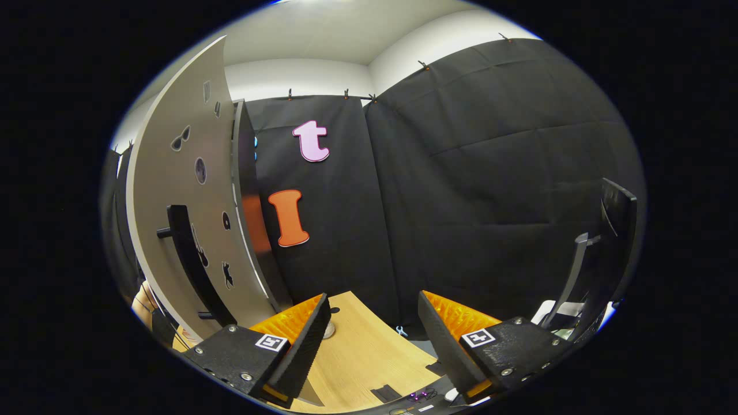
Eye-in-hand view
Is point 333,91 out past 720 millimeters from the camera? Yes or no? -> yes
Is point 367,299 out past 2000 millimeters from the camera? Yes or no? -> no
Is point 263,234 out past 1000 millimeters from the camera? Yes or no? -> no
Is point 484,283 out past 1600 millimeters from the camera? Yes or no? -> no
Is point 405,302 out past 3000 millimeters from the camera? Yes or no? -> no
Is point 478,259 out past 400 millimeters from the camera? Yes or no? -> yes
